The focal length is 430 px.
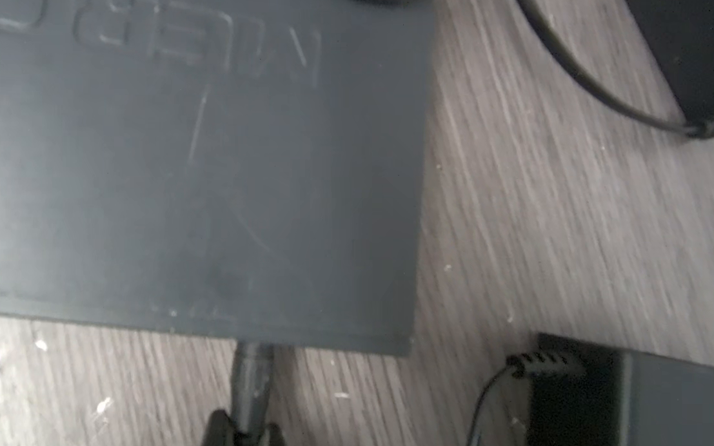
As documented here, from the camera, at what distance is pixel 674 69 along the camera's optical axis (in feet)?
0.484

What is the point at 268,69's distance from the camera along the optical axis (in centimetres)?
8.9

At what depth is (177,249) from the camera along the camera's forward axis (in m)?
0.079

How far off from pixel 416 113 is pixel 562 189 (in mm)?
58

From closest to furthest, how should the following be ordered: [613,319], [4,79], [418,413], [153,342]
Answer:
[4,79] → [153,342] → [418,413] → [613,319]

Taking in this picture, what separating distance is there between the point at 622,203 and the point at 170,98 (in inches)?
5.09

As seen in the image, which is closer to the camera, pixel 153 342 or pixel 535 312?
pixel 153 342

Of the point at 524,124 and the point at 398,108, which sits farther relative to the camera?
the point at 524,124

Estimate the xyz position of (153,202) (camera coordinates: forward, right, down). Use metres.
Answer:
(0.079, -0.040, -0.004)

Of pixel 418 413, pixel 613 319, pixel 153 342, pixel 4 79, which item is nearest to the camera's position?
pixel 4 79

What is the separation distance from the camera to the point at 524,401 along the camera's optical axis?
128 millimetres

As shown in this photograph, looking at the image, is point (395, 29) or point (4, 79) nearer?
point (4, 79)

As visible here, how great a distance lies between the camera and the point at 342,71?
9.5cm

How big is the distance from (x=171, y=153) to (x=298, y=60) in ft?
0.108

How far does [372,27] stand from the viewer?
0.099 metres

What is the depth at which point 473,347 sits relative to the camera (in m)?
0.124

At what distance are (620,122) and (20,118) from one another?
15.9cm

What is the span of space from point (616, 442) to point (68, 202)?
0.405 ft

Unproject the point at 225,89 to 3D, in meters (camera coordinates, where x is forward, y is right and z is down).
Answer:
(0.085, -0.028, -0.026)

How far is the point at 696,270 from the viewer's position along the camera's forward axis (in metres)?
0.152

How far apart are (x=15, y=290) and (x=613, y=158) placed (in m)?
0.157

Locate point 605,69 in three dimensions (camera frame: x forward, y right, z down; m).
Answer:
(0.146, 0.071, -0.043)

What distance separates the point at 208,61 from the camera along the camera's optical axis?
8.4 centimetres
